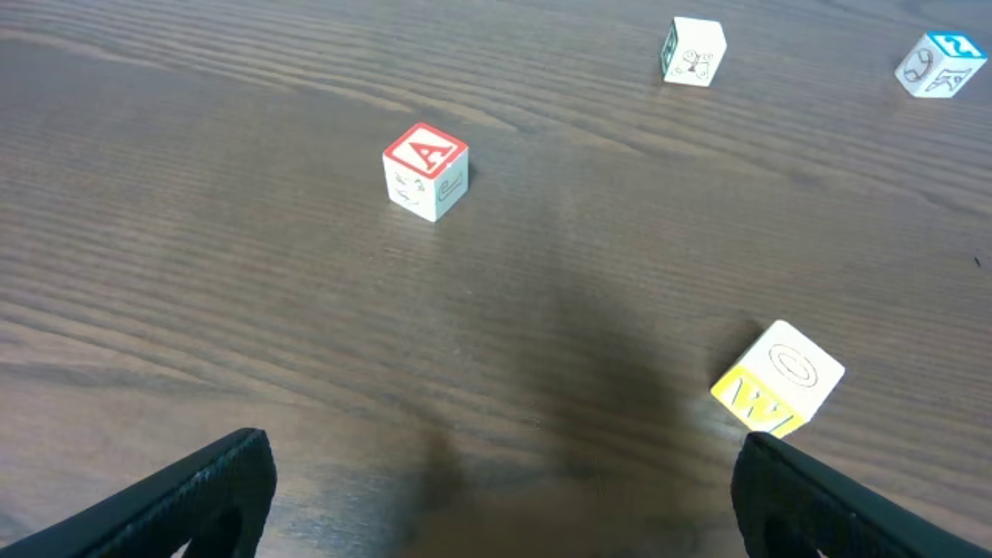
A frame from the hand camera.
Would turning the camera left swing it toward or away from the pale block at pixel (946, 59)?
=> Away from
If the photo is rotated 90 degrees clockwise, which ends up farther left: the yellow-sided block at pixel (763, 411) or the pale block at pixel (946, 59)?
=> The yellow-sided block
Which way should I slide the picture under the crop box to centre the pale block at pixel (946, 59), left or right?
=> Left
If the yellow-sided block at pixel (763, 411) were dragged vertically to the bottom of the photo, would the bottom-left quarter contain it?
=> No
